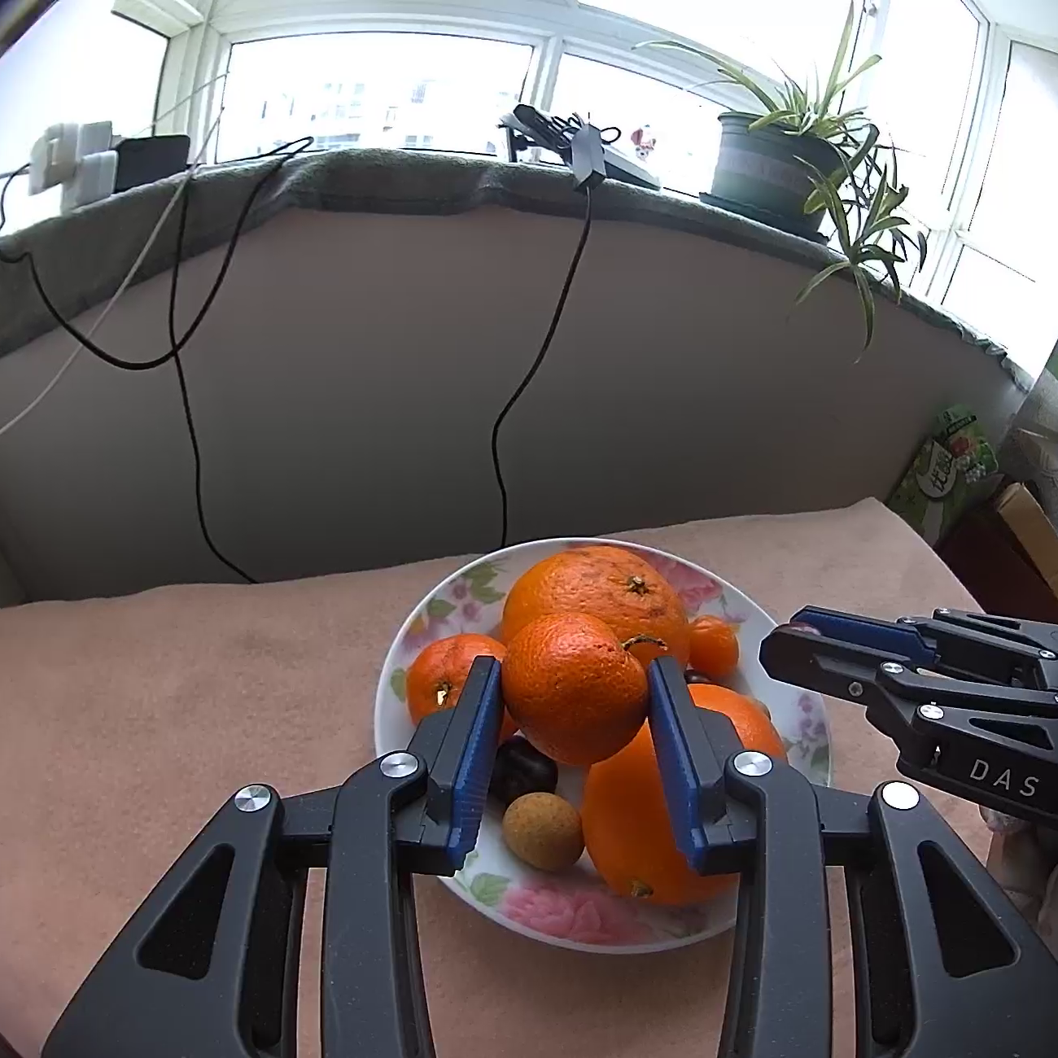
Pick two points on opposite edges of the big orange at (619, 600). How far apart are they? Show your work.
Real size ≈ 6.7 cm
Opposite edges: (510, 590), (685, 606)
Size in pixels = √((685 - 510)² + (606 - 590)²) = 176 px
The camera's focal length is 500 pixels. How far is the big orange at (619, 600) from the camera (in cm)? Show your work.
Depth = focal length × real size / size in pixels = 500 × 6.7 / 176 = 19.0 cm
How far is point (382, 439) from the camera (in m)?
0.335
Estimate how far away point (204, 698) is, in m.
0.162
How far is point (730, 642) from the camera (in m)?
0.205
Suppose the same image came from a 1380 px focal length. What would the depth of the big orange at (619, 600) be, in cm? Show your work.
Depth = focal length × real size / size in pixels = 1380 × 6.7 / 176 = 52.5 cm
